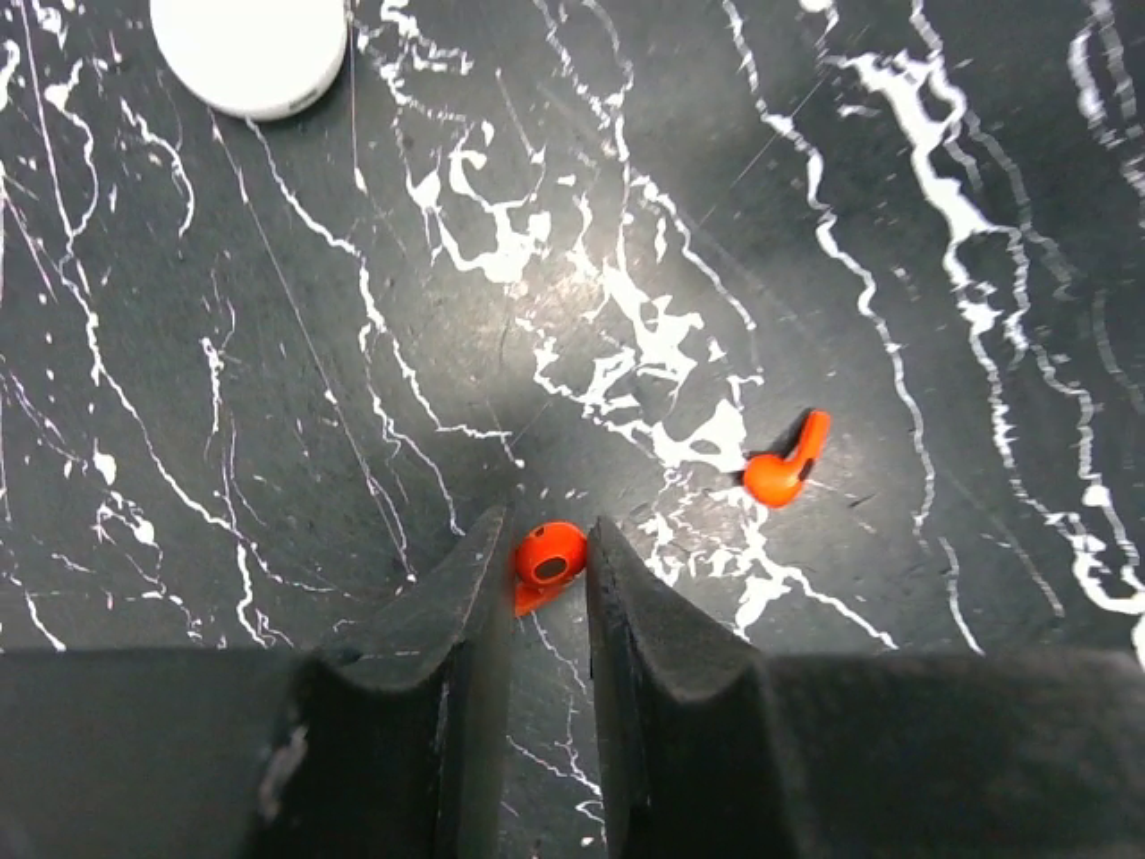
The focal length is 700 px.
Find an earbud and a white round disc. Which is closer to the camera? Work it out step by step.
Earbud: at (773, 478), depth: about 20.3 cm
White round disc: at (256, 58), depth: about 18.1 cm
Comparison: 18.1 < 20.3
Answer: white round disc
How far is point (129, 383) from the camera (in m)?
0.20
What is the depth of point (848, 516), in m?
0.22
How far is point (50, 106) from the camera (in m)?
0.20
